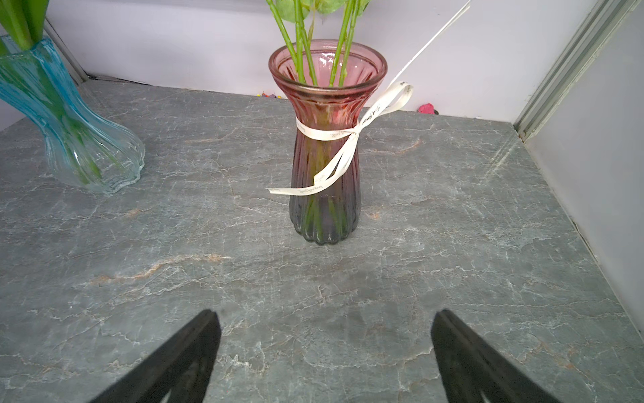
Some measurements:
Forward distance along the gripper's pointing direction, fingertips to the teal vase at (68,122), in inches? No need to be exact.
roughly 10 in
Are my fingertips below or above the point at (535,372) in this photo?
above
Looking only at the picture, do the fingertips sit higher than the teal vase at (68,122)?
nope
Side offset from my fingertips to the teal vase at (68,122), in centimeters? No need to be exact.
35 cm to the left
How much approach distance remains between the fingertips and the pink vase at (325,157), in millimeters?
roughly 151 mm
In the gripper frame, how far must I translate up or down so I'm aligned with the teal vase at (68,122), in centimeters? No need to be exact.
3 cm up
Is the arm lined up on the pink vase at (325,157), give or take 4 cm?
yep
